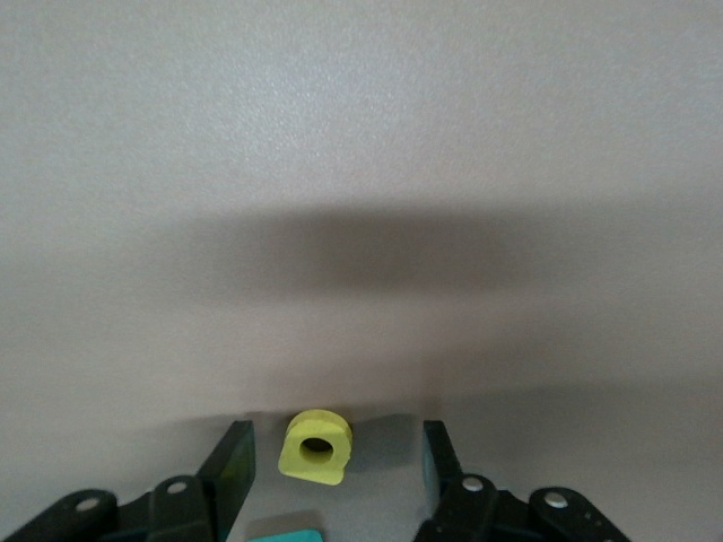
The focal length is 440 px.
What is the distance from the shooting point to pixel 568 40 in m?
0.133

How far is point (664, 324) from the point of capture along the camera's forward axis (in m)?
0.154

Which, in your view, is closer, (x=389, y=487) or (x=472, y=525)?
(x=472, y=525)

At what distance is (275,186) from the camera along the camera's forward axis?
0.464ft

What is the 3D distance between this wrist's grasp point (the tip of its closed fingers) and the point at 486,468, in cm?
5.8

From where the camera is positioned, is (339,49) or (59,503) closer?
(59,503)

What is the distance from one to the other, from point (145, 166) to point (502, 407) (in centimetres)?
14.8

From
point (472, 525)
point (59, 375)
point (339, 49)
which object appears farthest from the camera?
point (59, 375)

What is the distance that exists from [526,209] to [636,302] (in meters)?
0.052

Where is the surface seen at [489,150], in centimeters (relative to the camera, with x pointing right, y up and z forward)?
(4.0, 4.0, 14.0)

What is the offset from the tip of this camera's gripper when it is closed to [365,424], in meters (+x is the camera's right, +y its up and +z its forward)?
(0.010, 0.007, -0.003)

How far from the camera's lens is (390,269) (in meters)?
0.148

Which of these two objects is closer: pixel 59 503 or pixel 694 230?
pixel 59 503

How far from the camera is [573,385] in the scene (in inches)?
6.26

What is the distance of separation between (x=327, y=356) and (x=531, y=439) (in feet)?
0.274

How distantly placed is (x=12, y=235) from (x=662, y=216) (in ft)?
0.710

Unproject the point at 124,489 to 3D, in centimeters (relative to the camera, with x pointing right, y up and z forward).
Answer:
(-9.2, -8.2, 16.6)

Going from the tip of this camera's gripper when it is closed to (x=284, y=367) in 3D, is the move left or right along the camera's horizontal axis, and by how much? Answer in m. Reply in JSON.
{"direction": "left", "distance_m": 0.018}

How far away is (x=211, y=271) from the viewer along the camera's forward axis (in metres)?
0.148

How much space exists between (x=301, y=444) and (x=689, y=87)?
17.5 cm

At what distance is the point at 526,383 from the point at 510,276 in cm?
4.1

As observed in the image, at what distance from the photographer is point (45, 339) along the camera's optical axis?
0.499 feet

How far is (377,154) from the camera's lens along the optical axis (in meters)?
0.140

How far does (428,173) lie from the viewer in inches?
5.56

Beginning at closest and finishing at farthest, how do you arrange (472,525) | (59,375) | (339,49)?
(472,525), (339,49), (59,375)

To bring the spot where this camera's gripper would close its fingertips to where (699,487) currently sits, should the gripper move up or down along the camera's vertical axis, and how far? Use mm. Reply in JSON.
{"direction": "down", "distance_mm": 20}

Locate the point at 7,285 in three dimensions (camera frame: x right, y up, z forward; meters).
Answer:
(-0.122, -0.003, 0.148)
